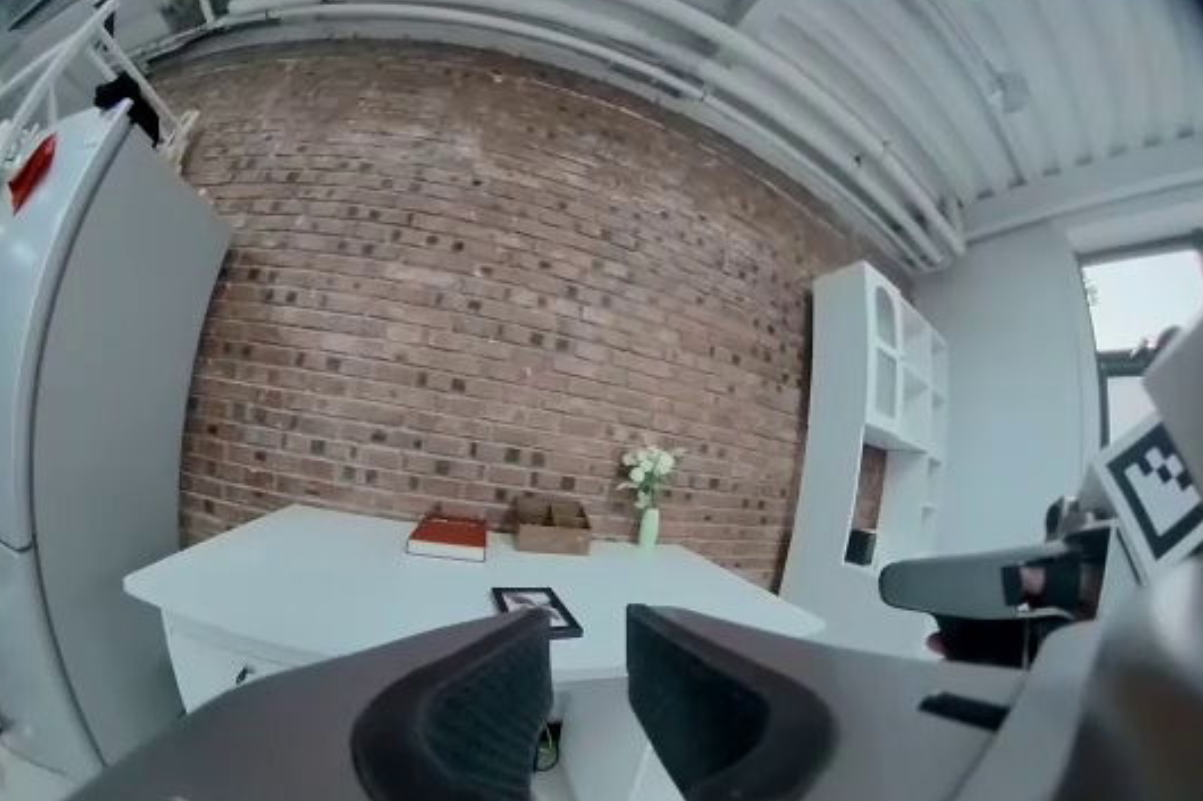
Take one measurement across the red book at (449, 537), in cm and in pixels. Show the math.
Physical size ≈ 16.6 cm
Endpoints: (412, 533), (487, 541)
Apparent size = √((487 − 412)² + (541 − 533)²) = 75 px
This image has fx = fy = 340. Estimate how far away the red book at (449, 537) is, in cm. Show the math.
Depth = focal length × physical size ÷ apparent size = 340 × 16.6 ÷ 75 = 75.3 cm
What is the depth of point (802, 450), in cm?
133.2
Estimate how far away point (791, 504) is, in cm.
132.1
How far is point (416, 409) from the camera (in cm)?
87.1
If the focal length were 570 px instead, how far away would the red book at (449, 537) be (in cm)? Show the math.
Depth = focal length × physical size ÷ apparent size = 570 × 16.6 ÷ 75 = 126.2 cm
